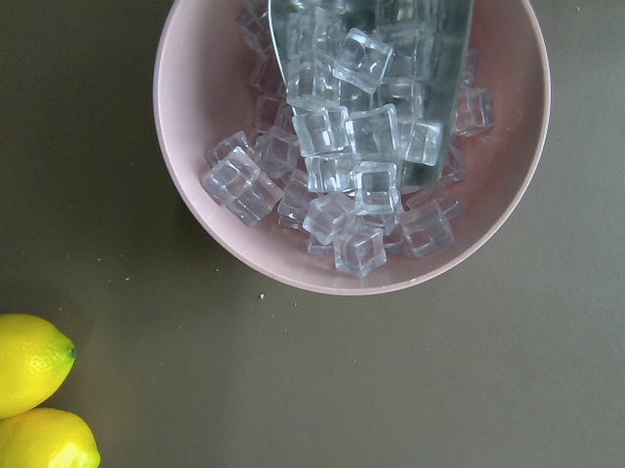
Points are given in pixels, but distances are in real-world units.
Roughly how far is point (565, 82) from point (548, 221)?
10.1 centimetres

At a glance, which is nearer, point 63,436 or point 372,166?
point 372,166

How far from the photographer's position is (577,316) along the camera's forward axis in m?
0.337

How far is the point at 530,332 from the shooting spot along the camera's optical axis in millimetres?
338

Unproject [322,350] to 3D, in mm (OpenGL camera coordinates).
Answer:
(7, -88, -337)

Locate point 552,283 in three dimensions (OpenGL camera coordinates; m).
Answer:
(0.177, -0.038, -0.335)

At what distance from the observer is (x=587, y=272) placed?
1.098 ft

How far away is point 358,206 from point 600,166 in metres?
0.204

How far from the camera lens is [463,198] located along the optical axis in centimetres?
27.5

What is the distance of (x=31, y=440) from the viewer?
0.289 metres

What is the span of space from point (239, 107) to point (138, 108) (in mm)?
79

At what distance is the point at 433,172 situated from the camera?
24.7 cm

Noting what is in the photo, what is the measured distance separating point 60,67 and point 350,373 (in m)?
0.304

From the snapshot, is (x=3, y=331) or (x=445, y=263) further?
(x=3, y=331)

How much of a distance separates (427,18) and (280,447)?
1.006 ft

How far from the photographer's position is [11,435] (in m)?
0.290

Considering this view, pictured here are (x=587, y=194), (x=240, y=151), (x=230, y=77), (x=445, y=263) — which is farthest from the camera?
(x=587, y=194)

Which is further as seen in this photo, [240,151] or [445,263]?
[240,151]

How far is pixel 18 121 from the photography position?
32.0 cm

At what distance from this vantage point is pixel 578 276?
33.5 cm

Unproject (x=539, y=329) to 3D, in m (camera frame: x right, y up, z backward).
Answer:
(0.169, -0.072, -0.338)

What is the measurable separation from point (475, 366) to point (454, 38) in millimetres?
234

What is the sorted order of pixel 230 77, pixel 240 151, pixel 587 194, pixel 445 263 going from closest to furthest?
pixel 445 263, pixel 240 151, pixel 230 77, pixel 587 194
